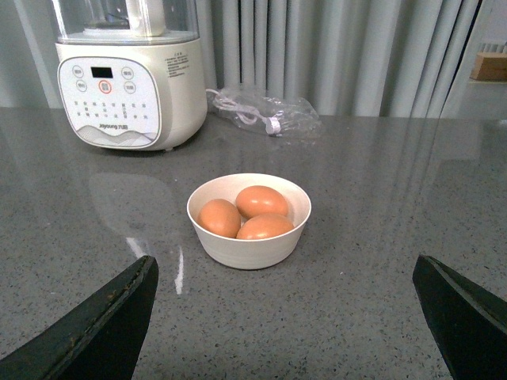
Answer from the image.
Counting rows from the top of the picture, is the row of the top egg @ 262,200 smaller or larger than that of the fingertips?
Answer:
Smaller
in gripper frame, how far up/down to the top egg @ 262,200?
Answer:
9.7 cm down
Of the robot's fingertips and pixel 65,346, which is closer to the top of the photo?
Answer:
The robot's fingertips
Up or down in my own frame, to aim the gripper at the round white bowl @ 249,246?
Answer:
Down
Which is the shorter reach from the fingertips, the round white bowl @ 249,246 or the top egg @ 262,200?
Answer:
The round white bowl
